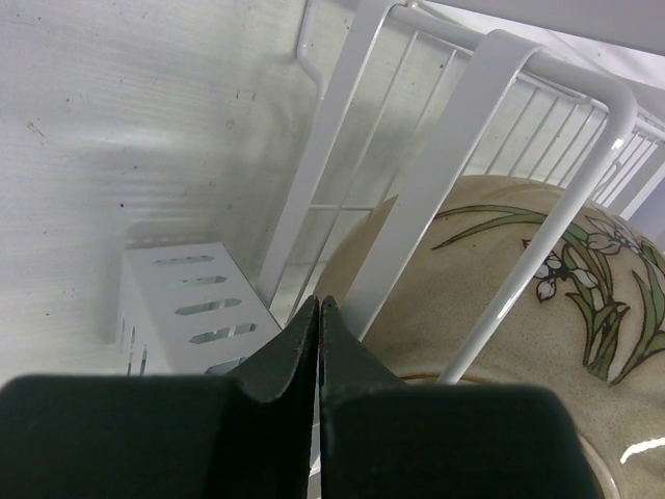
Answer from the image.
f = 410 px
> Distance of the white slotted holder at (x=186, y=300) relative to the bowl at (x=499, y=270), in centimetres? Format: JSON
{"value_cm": 12.5}
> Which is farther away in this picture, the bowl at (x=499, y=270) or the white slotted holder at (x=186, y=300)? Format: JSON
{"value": "white slotted holder"}
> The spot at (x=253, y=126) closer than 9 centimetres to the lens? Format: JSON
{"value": false}
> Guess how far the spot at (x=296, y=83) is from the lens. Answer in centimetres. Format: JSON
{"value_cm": 18.9}
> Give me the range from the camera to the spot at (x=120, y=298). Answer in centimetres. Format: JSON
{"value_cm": 20.4}
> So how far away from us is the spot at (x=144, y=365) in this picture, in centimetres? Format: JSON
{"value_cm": 17.0}
